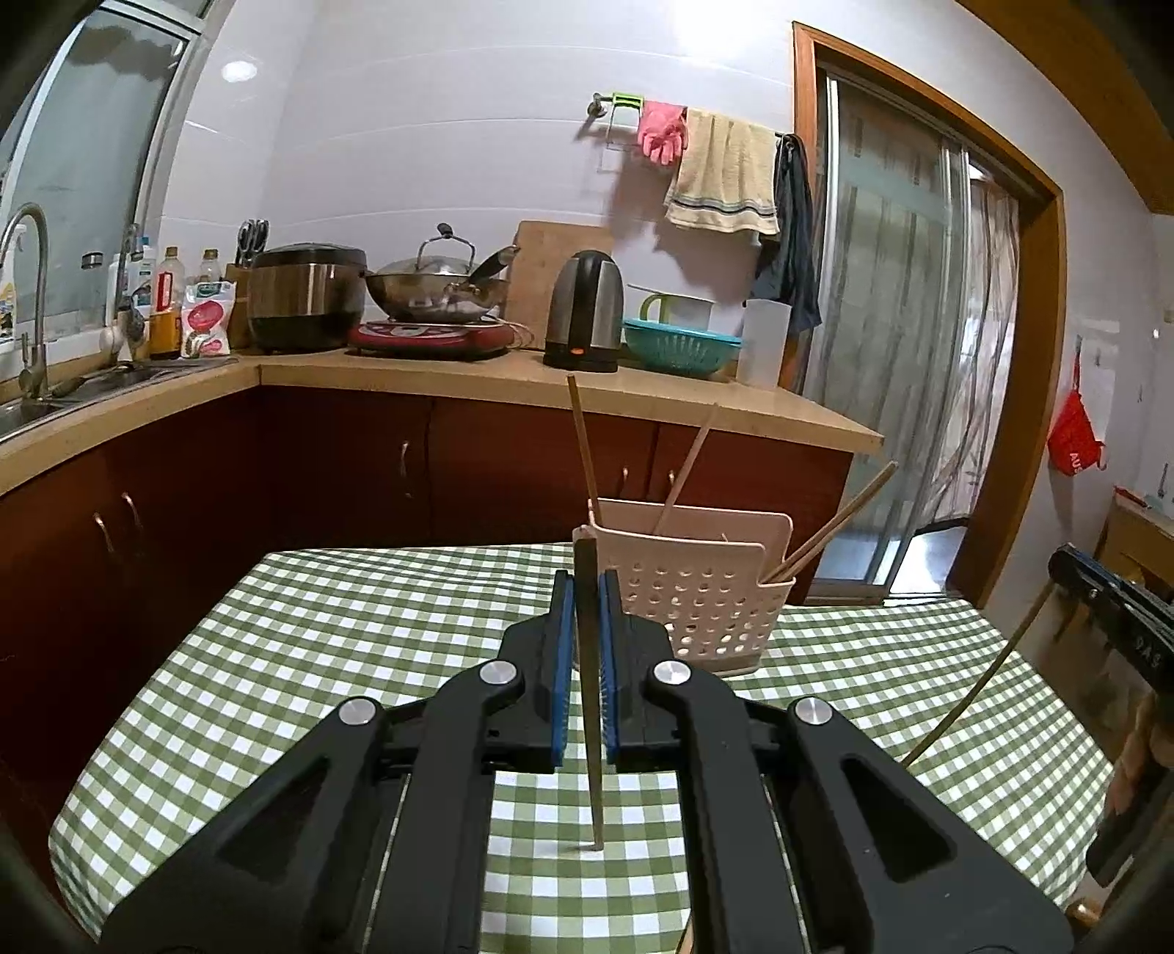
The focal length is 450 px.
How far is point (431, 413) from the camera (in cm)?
68.9
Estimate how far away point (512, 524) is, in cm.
75.3
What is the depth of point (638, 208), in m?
1.07
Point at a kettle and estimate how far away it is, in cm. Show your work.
Location: (585, 323)
Edges: (550, 306), (622, 314)
Size in the image = sqrt((622 - 550)^2 + (314 - 306)^2) = 72 px
Actual size: about 13.7 cm
Depth = focal length * actual size / size in the image = 450 * 13.7 / 72 = 85.6 cm
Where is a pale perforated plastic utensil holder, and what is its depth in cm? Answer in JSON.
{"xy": [695, 581], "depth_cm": 33.9}
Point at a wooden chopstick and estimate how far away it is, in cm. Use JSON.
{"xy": [813, 548], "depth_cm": 35.5}
